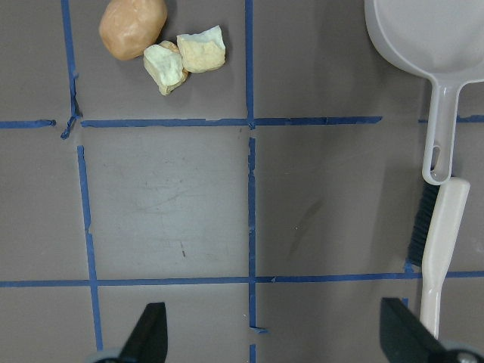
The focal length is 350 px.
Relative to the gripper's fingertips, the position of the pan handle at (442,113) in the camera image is higher.
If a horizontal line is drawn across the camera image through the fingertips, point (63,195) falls above it.
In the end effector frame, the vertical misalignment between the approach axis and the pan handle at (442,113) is 11.1 centimeters up.
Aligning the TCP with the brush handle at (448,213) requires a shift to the right.
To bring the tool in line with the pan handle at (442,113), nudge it right.
